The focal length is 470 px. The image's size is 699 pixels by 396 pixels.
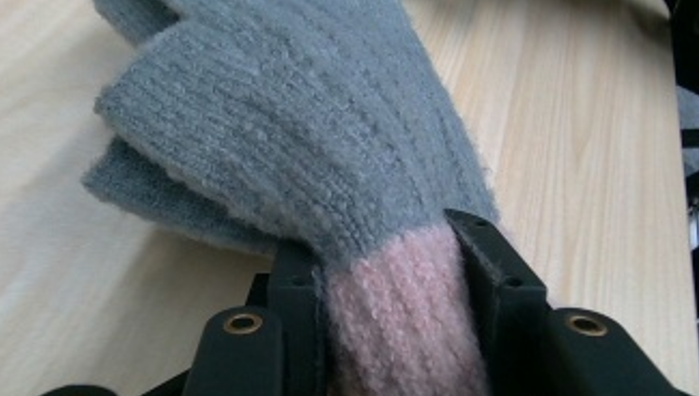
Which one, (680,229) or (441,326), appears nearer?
(441,326)

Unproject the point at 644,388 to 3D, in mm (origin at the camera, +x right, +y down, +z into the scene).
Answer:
(37, 24, 57)

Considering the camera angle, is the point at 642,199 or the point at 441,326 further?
the point at 642,199

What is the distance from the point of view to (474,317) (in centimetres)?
8.3

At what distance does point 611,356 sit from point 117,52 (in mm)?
159

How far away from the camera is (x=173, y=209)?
0.096m

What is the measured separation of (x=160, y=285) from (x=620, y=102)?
0.250 m

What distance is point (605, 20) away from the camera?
0.960 feet

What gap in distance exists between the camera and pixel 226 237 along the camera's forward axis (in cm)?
9.6

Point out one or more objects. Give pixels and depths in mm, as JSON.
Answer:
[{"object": "pink cuff", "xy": [405, 358], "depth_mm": 77}]

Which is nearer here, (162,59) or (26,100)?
(162,59)

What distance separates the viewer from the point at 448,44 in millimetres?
221

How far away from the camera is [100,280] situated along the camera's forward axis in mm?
119

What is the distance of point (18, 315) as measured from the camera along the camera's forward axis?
0.356ft

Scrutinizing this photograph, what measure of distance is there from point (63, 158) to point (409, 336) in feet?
0.361

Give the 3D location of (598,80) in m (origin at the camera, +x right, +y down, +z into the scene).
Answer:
(0.136, -0.064, 0.258)

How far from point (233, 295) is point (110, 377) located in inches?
1.42

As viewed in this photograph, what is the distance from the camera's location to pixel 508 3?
0.848 feet
